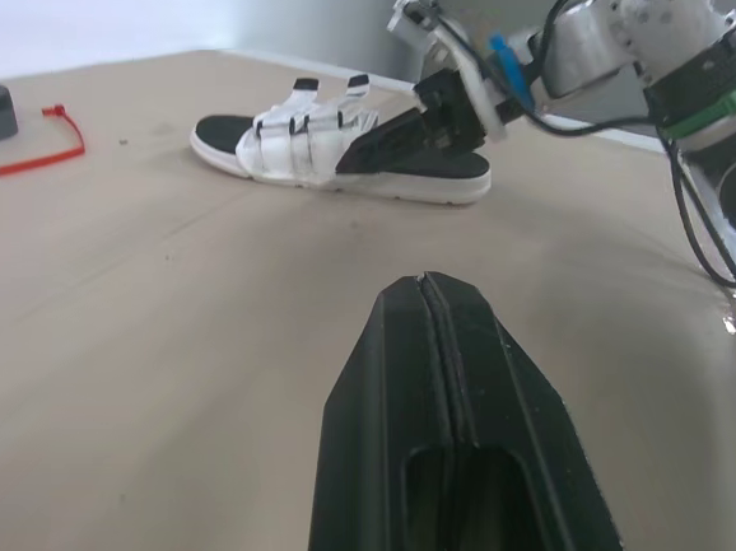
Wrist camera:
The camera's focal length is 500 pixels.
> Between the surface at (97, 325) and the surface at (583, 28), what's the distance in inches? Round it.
13in
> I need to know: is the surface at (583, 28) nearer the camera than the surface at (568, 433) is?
nope
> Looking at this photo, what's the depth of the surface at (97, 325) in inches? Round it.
10in
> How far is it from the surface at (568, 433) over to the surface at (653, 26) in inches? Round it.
12in
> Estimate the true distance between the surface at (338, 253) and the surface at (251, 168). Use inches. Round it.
5in
